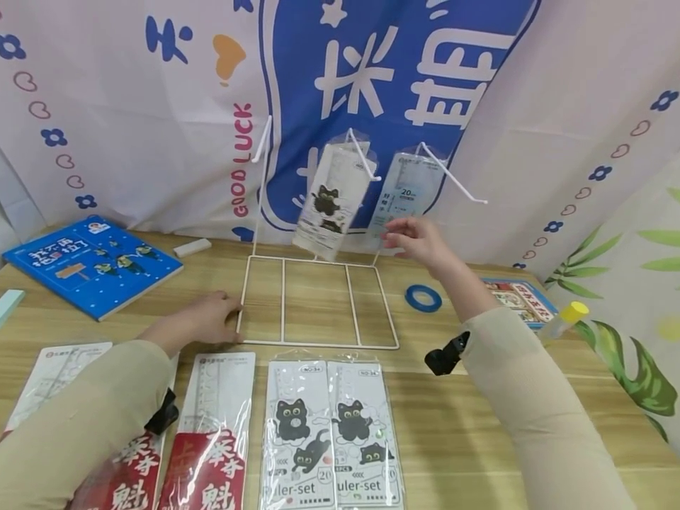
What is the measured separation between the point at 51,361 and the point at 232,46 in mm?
491

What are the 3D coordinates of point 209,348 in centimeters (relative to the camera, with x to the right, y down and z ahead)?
(-19.0, 15.1, 48.8)

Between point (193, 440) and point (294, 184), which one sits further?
point (294, 184)

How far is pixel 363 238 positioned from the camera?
647 mm

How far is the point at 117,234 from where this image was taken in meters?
0.590

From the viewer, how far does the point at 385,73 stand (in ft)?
1.612

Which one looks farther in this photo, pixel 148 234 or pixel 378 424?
pixel 148 234

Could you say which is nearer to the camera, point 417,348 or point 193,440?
point 193,440

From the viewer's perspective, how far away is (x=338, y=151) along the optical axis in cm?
47.5

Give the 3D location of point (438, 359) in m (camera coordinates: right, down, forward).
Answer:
(0.114, 0.134, 0.401)

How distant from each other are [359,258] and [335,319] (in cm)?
19.1

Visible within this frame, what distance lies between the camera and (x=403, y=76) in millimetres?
487

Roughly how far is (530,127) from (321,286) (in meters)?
0.449

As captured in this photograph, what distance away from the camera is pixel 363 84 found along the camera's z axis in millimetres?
508

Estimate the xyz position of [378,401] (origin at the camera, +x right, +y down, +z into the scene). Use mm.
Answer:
(51, 217, 456)

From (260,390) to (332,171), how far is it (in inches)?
13.73

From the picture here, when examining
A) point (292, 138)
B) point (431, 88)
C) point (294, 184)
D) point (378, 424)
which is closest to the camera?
point (378, 424)

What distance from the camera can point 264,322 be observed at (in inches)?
20.76

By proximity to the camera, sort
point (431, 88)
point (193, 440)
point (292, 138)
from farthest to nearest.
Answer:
point (292, 138)
point (431, 88)
point (193, 440)

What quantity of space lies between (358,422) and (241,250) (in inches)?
15.17

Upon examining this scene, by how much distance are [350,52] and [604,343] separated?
68.3 centimetres

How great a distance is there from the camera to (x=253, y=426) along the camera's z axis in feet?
1.330

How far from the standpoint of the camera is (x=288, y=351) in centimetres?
49.6
